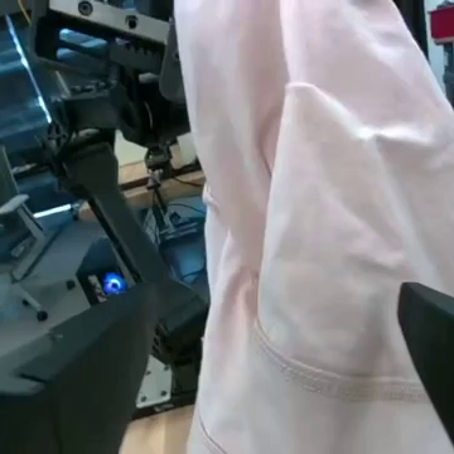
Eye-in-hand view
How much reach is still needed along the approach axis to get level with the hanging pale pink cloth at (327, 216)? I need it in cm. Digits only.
2.1
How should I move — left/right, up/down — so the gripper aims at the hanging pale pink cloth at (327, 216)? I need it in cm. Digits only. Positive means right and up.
[+1.5, +1.7]
